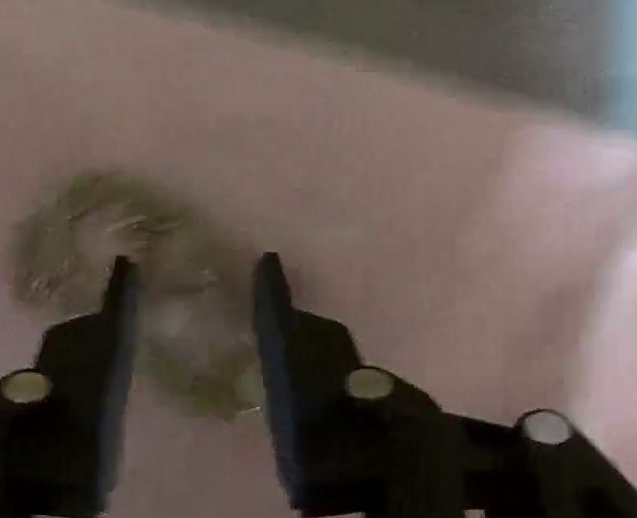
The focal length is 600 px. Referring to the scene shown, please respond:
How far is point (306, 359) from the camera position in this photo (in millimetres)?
93

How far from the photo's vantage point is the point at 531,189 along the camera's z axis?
0.14 meters

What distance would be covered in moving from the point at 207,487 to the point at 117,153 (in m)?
0.08

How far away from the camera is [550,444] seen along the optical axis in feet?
0.25

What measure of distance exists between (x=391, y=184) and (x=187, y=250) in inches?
1.92

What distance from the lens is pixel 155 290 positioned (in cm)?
13.1

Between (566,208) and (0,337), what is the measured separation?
0.461ft

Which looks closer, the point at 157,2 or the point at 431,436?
the point at 431,436

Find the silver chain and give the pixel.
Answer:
[103, 240]

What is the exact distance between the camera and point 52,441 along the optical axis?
2.72 inches

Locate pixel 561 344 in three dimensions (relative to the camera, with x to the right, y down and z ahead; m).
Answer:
(0.060, 0.023, 0.137)

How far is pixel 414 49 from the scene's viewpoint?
0.453 ft

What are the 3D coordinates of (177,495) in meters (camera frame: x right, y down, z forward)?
(-0.030, 0.057, 0.130)

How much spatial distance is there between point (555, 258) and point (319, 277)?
58 millimetres

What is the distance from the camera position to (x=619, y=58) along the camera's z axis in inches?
5.61

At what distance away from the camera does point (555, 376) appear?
137 mm

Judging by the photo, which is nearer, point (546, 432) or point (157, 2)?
point (546, 432)

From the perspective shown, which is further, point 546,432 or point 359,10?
point 359,10
